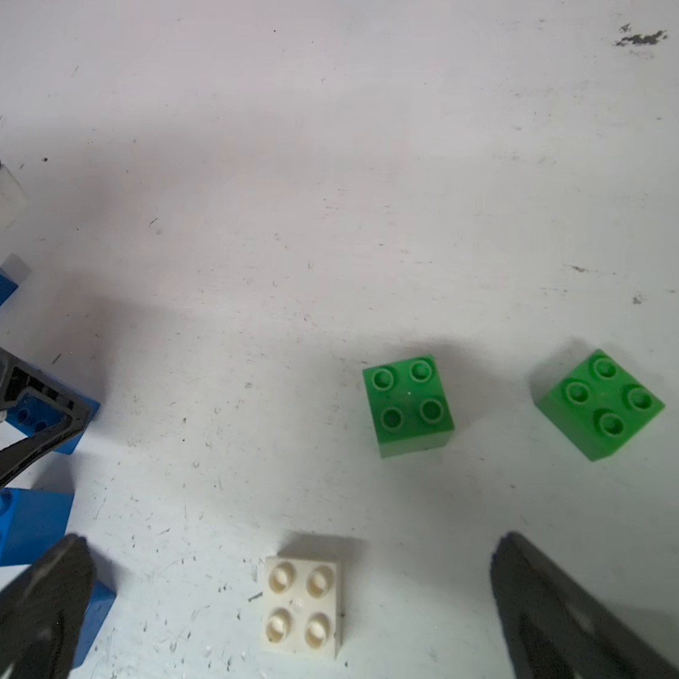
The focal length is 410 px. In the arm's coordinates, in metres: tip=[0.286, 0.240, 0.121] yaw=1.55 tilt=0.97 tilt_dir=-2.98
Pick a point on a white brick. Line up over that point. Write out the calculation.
White brick: pixel (301, 605)
Spot straight below the gripper: (352, 553)
Error right in the picture ≈ -0.019 m
Error up in the picture ≈ -0.017 m
Picture right, in the arm's axes = (cos(yaw), sin(yaw)) = (cos(1.55), sin(1.55)) = (0.021, 1.000)
Picture up, in the arm's axes = (-sin(yaw), cos(yaw)) = (-1.000, 0.021)
Move = error right * picture right + error up * picture up = -0.019 * (0.021, 1.000) + (-0.017) * (-1.000, 0.021) = (0.017, -0.019) m
Goal = tip + move = (0.286, 0.240) + (0.017, -0.019) = (0.303, 0.221) m
Distance to move = sqrt(0.017^2 + (-0.019)^2) = 0.025 m
Already lined up (within 0.02 m)? 0.025 >= 0.02, so no
